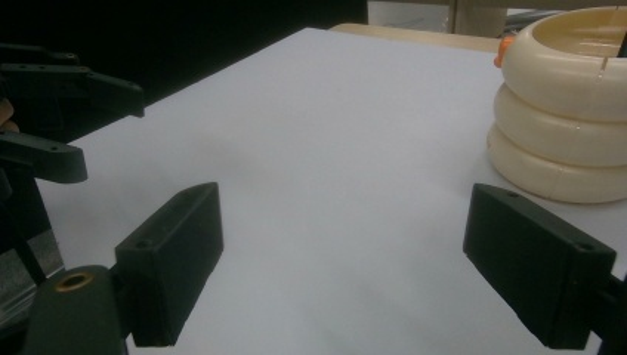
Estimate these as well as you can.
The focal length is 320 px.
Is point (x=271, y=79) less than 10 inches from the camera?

Nope.

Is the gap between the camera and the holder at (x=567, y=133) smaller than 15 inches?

Yep.

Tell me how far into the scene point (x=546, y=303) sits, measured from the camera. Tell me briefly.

The depth is 2.7 inches.

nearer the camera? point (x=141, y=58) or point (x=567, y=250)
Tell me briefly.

Point (x=567, y=250), I think.

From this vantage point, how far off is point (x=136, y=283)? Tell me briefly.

2.5 inches.

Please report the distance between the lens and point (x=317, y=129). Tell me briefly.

The camera is 13.7 inches from point (x=317, y=129).

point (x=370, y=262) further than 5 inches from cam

Yep.

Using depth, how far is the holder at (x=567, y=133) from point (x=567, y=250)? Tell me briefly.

Roughly 6.4 inches in a straight line.

